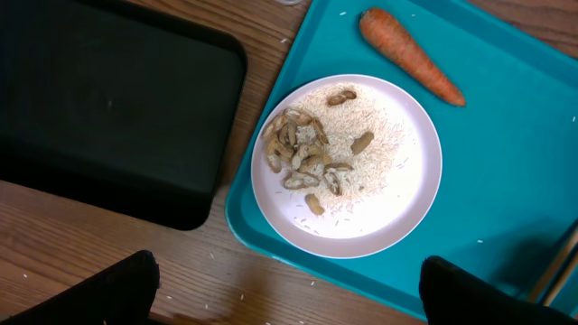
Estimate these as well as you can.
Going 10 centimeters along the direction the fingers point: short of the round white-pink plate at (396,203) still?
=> Yes
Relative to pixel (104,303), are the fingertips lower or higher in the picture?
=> Higher
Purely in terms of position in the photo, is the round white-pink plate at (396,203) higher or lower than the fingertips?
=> Higher
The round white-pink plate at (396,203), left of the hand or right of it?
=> Right
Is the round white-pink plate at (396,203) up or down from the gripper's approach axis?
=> Down
